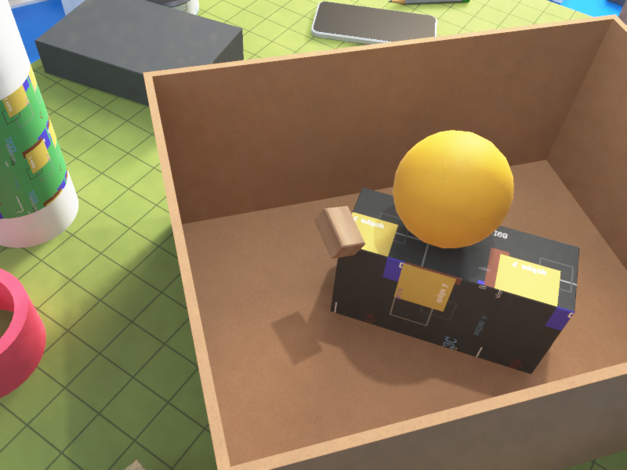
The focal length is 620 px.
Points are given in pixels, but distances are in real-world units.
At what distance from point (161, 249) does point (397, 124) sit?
24.1cm

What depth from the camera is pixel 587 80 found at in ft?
1.896

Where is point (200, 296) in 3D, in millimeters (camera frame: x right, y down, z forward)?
(-97, 52, 531)

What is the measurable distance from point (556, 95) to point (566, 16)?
13.04 inches

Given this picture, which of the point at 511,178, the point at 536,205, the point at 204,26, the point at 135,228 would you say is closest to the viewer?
the point at 511,178

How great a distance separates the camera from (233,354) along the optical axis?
49.8 centimetres

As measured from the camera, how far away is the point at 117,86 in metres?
0.682

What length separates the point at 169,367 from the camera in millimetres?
491

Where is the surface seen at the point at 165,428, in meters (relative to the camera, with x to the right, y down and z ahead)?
(-0.109, 0.143, 0.460)

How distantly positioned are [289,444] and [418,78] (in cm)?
31.1

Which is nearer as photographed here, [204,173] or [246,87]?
[246,87]

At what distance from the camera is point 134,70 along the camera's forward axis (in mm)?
655

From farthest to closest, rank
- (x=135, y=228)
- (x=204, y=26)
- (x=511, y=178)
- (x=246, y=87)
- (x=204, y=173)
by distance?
(x=204, y=26) > (x=135, y=228) > (x=204, y=173) > (x=246, y=87) > (x=511, y=178)

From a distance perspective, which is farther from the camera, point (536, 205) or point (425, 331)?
point (536, 205)

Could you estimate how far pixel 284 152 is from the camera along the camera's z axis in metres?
0.545

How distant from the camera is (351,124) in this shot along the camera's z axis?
542 millimetres

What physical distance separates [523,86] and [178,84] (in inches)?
12.19

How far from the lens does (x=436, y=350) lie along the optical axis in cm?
51.0

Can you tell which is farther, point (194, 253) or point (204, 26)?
point (204, 26)

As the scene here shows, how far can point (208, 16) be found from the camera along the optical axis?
804 millimetres

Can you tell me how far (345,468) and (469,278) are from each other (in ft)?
0.607

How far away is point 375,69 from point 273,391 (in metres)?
0.267

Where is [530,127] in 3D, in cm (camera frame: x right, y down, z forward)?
(21.3, -10.6, 61.3)
